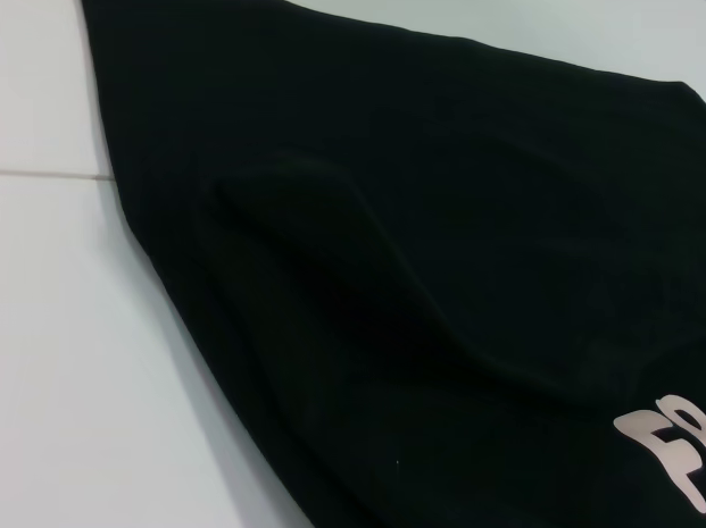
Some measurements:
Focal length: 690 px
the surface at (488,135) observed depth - 431mm
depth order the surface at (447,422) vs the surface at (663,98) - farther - The surface at (663,98)
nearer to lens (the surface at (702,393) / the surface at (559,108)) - The surface at (702,393)
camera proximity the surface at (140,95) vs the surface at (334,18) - The surface at (140,95)
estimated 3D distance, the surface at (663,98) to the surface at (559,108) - 143mm
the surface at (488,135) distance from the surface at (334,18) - 134mm
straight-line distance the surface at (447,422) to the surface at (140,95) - 206mm
